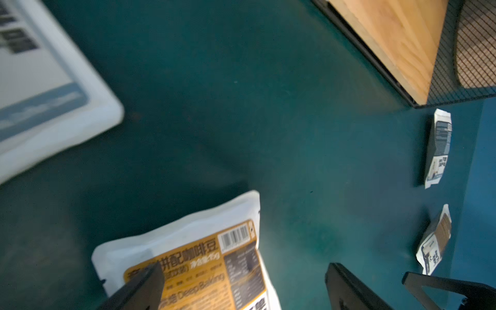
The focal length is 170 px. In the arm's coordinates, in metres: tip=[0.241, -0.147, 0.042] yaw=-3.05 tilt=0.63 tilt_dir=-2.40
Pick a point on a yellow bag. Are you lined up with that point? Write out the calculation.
Yellow bag: pixel (209, 268)
Spot straight below the gripper: (230, 244)
Error right in the picture ~ -0.014 m
Error up in the picture ~ -0.010 m
Picture right, in the arm's axes = (cos(yaw), sin(yaw)) = (cos(-3.05), sin(-3.05)) = (-0.996, -0.091)
Picture up, in the arm's axes = (-sin(yaw), cos(yaw)) = (0.091, -0.996)
Move = error right * picture right + error up * picture up = -0.014 * (-0.996, -0.091) + (-0.010) * (0.091, -0.996) = (0.013, 0.011) m
New position = tip + move = (0.241, -0.147) + (0.013, 0.011) = (0.254, -0.136) m
Distance to move = sqrt(0.013**2 + 0.011**2) = 0.017 m
Lined up (within 0.02 m)? 0.017 < 0.02, so yes
